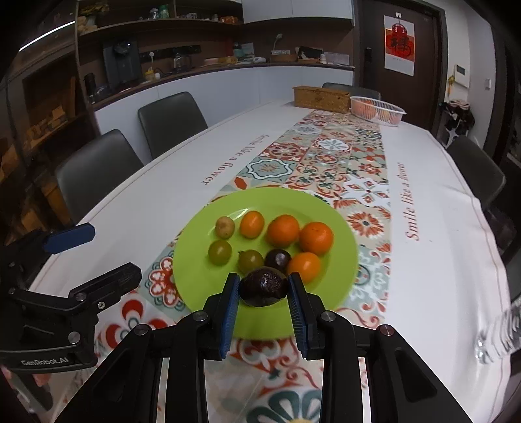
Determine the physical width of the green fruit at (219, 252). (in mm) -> about 27 millimeters
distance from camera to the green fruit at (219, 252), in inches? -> about 8.6 inches
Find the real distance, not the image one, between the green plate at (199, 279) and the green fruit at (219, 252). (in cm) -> about 3.9 centimeters
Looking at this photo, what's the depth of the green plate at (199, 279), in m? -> about 0.207 meters
